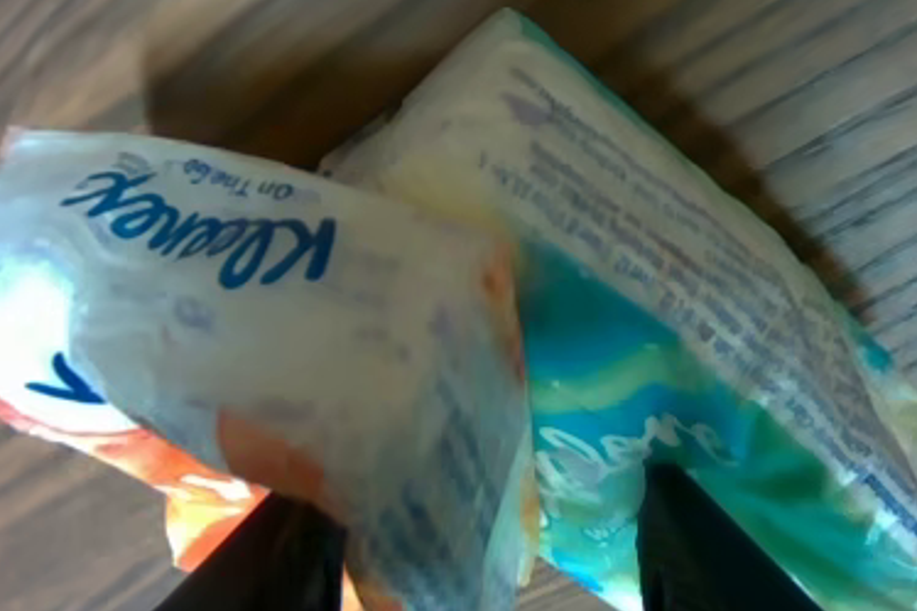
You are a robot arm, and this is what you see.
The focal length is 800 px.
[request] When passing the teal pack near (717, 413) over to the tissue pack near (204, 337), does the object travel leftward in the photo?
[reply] yes
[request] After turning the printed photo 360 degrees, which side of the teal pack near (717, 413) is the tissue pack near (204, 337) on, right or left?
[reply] left
